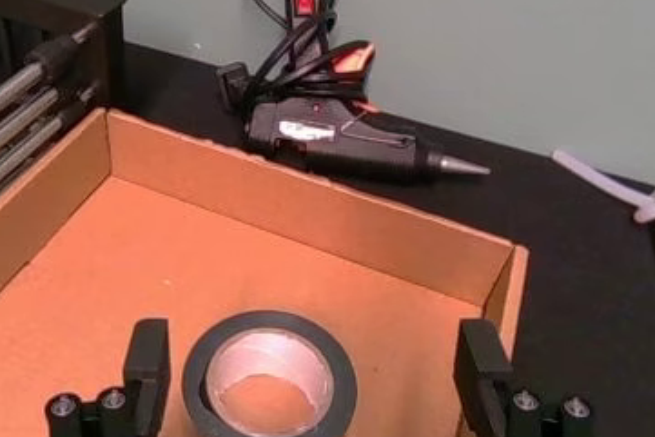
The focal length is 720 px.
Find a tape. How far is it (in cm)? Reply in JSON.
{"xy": [271, 383], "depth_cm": 27.4}
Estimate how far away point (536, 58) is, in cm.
36.5
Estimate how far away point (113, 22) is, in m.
0.324
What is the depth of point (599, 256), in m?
0.343
